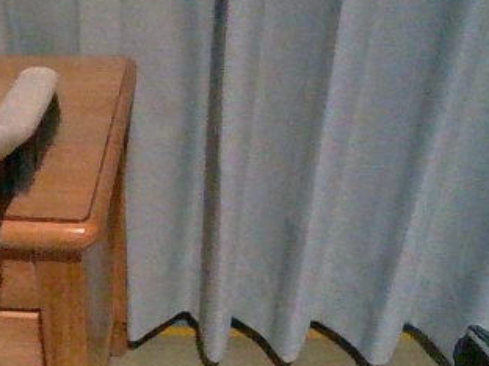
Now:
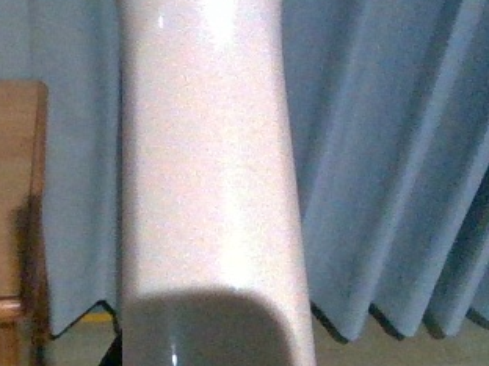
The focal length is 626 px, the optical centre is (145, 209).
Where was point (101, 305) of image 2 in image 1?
[182, 318]
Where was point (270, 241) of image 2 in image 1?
moved
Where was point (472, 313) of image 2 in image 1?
out of view
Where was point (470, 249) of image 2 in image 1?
out of view
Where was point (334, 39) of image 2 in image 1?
[444, 17]
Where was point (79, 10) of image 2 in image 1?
out of view
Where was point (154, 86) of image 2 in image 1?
moved
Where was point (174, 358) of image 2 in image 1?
moved
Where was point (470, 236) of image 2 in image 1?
out of view
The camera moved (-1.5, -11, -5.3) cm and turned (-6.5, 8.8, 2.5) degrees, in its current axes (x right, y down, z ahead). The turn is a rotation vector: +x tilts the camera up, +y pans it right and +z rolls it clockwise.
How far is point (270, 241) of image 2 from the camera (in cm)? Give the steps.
Same point in image 1: it moved, so can't triangulate
Depth by eye ≈ 7.5 cm
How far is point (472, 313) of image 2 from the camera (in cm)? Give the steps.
Same point in image 1: out of view, so can't triangulate
Depth by eye ≈ 132.2 cm
